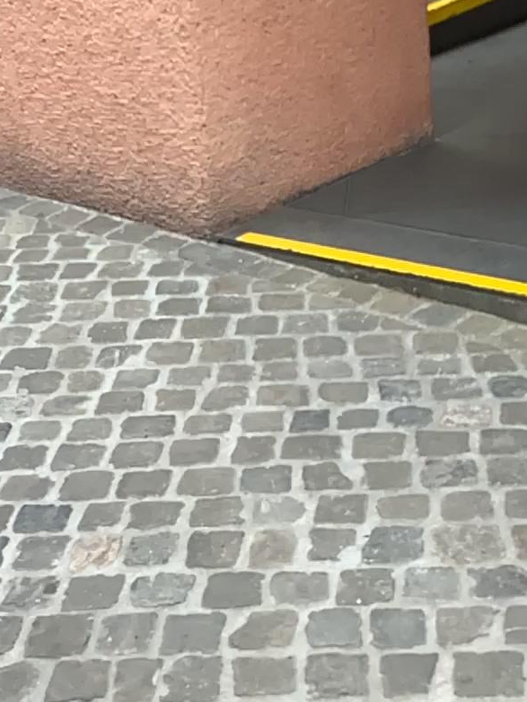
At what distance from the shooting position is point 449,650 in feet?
7.05

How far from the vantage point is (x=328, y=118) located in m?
3.80

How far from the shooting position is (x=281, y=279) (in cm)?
333

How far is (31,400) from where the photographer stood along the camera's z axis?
295cm

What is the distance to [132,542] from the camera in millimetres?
2476

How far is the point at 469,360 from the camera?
114 inches

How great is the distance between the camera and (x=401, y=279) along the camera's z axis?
3209 mm

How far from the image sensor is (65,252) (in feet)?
11.8

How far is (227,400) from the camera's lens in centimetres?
286
